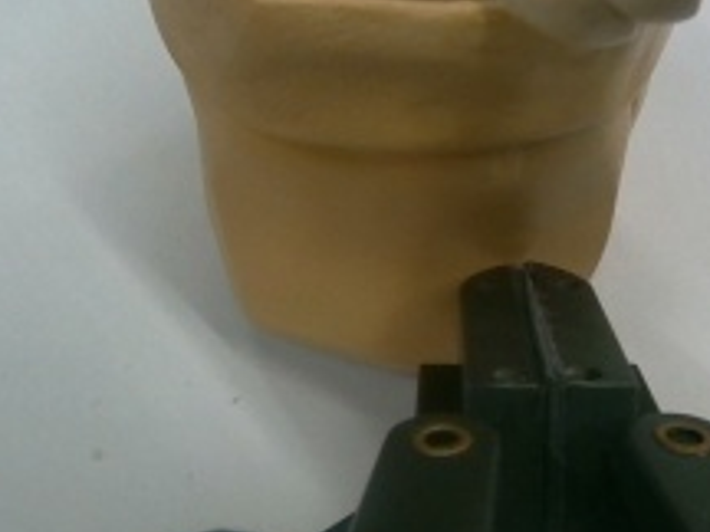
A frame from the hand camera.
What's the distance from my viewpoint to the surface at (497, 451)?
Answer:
about 6.5 cm
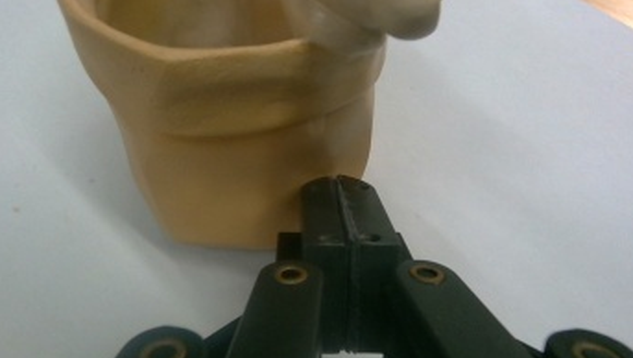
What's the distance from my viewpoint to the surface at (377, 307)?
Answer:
about 7.4 cm
